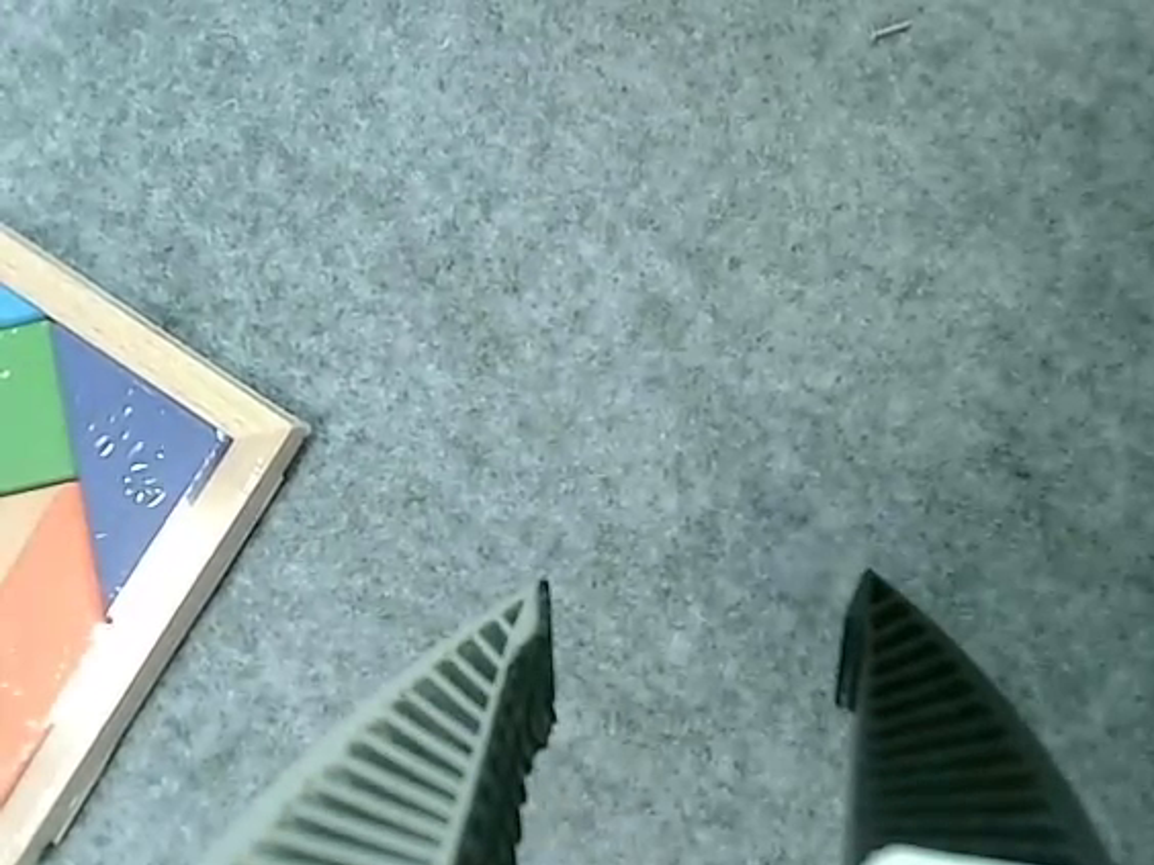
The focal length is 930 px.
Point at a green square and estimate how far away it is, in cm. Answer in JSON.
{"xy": [33, 430], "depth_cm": 18.9}
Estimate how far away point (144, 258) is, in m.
0.198
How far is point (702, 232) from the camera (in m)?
0.189
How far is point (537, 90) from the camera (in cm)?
19.3
